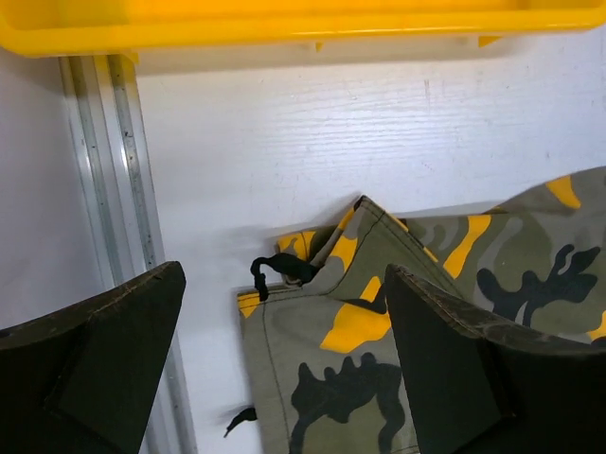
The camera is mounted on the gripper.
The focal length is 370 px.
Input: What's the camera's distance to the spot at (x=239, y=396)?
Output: 31.6 centimeters
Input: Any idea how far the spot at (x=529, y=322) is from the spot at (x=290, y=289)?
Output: 22.4 centimeters
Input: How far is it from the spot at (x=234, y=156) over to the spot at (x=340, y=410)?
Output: 23.6 centimeters
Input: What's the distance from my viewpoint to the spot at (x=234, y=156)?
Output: 27.8 centimeters
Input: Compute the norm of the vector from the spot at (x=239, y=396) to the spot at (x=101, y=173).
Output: 21.2 centimeters
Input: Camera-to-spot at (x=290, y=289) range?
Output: 29.8 centimeters
